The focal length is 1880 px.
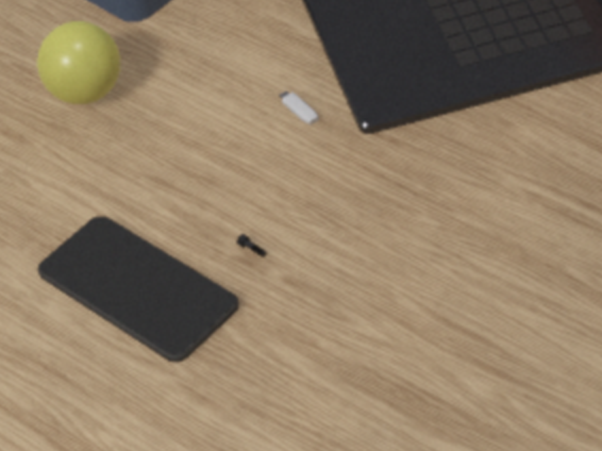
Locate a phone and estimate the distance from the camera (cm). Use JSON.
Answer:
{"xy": [139, 288], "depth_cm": 137.5}

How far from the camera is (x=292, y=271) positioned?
1384 mm

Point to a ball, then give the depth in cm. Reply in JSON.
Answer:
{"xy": [79, 62], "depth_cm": 147.8}

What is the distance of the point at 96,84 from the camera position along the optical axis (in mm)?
1489

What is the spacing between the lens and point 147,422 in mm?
1302

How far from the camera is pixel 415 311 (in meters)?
1.347

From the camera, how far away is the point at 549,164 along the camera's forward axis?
143.3cm

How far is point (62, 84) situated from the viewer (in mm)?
1485
